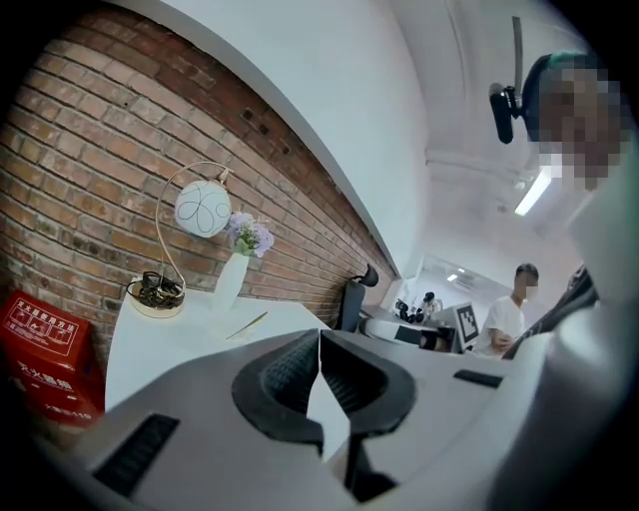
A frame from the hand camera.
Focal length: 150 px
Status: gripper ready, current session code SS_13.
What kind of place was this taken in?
It is an indoor room with a brick wall, white upper walls and a bright ceiling light.
Does the point at 247,326 lie farther from the camera than the spot at pixel 369,261? True or false?
false
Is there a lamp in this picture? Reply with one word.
Yes
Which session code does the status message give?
SS_13
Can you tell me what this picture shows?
A fisheye view past a black gripper shows a white table with a lamp and a vase of purple flowers by a brick wall, with a red box on the left and people on the right.
